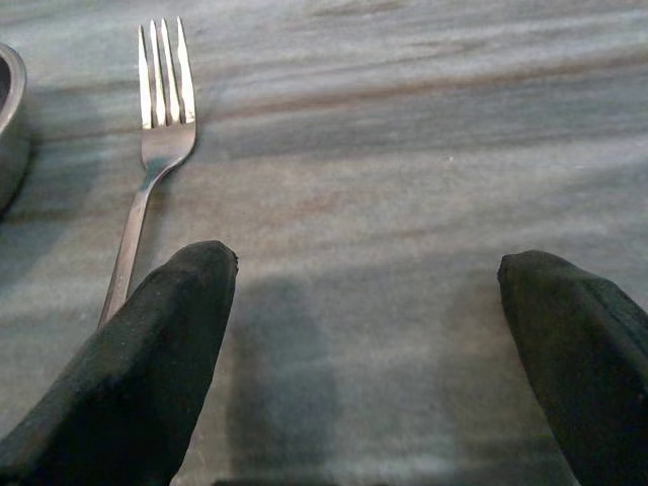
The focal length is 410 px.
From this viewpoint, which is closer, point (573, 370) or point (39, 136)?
point (573, 370)

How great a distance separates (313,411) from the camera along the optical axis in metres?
0.09

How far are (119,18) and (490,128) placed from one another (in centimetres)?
20.0

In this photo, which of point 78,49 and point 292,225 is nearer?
point 292,225

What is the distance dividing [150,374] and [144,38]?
18.1cm

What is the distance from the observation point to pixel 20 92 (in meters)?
0.14

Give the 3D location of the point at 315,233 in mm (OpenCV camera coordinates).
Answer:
(-3, -1, 121)

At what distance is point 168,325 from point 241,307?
0.05 m

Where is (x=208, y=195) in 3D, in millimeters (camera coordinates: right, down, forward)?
(-39, -14, 136)

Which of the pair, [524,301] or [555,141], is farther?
[555,141]

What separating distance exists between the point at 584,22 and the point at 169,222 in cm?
17.1

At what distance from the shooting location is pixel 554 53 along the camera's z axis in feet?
0.49

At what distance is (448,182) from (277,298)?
6.2 cm

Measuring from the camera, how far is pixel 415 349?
98mm

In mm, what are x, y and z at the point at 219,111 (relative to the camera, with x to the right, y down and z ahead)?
(-41, -49, 159)

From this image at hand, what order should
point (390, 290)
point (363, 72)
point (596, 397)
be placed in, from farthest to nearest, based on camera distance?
point (363, 72)
point (390, 290)
point (596, 397)

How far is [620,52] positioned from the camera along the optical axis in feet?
0.48

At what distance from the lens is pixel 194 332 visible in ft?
0.24

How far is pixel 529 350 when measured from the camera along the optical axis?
85 mm

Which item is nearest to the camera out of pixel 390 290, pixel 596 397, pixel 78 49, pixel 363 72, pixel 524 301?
pixel 596 397

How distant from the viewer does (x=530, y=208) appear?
11.6 cm

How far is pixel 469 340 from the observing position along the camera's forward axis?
0.321 feet

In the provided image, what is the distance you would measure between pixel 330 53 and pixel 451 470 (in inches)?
6.01
